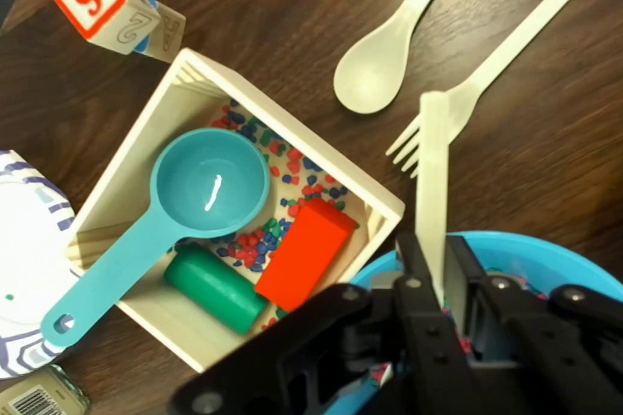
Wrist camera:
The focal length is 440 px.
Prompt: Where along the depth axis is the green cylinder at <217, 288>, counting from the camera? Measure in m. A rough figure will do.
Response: About 0.26 meters from the camera.

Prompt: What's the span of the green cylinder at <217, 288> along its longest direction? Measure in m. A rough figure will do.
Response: Estimated 0.06 meters.

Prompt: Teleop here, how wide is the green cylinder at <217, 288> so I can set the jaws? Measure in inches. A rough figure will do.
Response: Best guess: 1 inch.

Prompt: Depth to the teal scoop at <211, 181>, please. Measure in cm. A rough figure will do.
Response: About 25 centimeters from the camera.

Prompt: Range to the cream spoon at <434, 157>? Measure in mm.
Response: About 164 millimeters.

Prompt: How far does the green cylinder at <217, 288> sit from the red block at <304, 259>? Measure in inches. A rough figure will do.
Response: About 2 inches apart.

